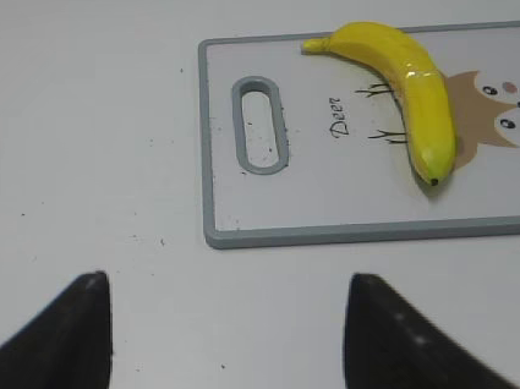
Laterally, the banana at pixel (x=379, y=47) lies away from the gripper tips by 12.9 cm right.
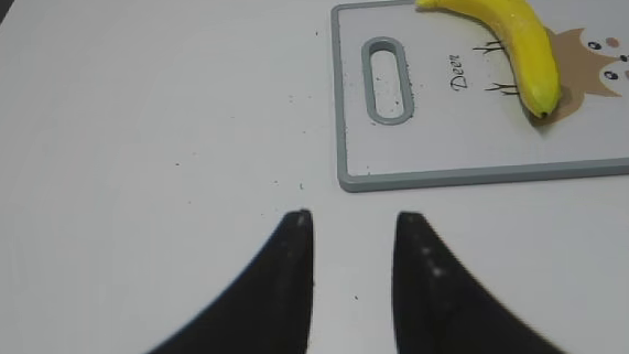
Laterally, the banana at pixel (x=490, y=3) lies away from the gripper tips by 13.0 cm right.
